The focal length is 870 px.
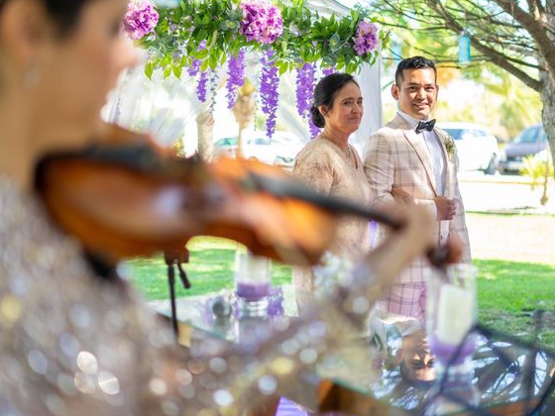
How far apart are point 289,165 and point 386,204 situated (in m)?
1.94

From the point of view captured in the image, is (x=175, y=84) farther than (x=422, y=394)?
Yes

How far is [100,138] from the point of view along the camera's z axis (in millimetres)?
1017

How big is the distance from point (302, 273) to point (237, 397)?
2.33m

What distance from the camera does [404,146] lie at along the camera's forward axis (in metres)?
3.90

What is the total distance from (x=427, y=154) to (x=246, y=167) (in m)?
2.96

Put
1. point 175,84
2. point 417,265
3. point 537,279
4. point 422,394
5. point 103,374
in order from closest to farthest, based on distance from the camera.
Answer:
point 103,374 → point 422,394 → point 417,265 → point 175,84 → point 537,279

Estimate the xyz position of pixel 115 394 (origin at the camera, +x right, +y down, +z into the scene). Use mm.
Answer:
(-165, 190, 888)

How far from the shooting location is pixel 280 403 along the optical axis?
4.43 meters

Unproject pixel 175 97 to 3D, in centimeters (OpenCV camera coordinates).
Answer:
(-49, -54, 425)

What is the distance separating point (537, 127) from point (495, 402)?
2720 centimetres

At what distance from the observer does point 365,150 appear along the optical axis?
4004mm

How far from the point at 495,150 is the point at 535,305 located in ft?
53.8

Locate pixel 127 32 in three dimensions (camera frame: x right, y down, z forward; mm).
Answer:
(-779, -912, 4543)

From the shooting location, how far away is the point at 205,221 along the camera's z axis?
91cm

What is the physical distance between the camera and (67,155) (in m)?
0.91

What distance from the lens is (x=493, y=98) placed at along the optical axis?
112ft

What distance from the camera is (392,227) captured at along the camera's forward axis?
1010mm

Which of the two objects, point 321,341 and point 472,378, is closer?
point 321,341

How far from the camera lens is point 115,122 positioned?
4.35 ft

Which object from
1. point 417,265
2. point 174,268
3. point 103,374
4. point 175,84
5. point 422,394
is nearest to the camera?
point 103,374

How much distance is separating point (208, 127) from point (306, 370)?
2.22 meters

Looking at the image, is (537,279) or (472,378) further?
(537,279)
